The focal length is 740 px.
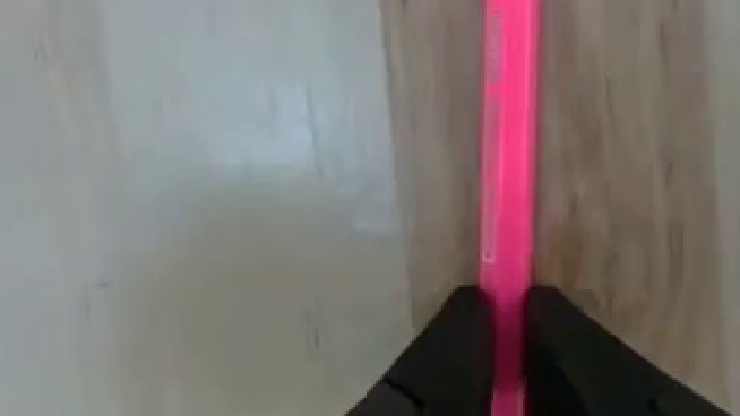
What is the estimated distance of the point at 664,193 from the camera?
0.102 meters

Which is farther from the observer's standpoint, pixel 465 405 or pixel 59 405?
pixel 59 405

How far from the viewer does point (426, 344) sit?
0.084 m

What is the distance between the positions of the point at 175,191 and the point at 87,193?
0.57 inches

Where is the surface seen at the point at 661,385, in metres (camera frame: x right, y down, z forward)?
(0.029, 0.018, 0.071)

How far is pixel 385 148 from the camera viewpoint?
0.358 feet

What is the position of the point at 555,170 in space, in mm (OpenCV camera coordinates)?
(27, -5, 105)

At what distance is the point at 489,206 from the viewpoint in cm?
10.5

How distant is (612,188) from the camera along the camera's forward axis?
0.104m

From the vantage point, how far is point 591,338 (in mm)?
84

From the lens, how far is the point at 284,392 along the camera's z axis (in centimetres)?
11.7

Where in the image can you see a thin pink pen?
[505,78]

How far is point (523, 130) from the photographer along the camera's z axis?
10.2 cm

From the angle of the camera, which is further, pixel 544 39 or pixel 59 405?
pixel 59 405

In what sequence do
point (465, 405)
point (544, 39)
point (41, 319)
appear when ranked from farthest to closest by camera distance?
1. point (41, 319)
2. point (544, 39)
3. point (465, 405)

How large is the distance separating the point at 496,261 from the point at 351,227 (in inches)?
0.88

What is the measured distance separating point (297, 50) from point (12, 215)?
0.053m

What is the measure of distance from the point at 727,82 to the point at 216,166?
7.6cm
